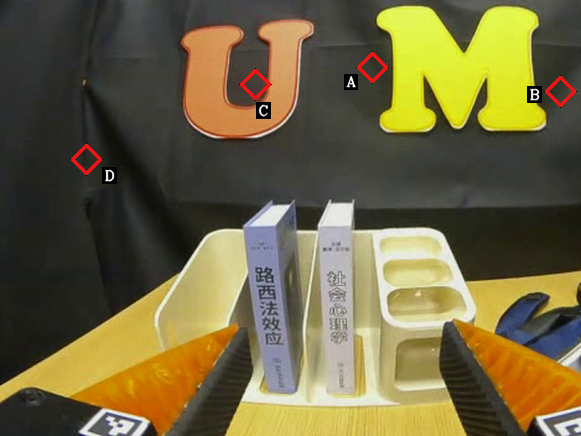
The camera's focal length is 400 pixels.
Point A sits 74cm from the camera.
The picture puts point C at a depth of 81cm.
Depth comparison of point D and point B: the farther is point D.
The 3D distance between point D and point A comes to 74cm.
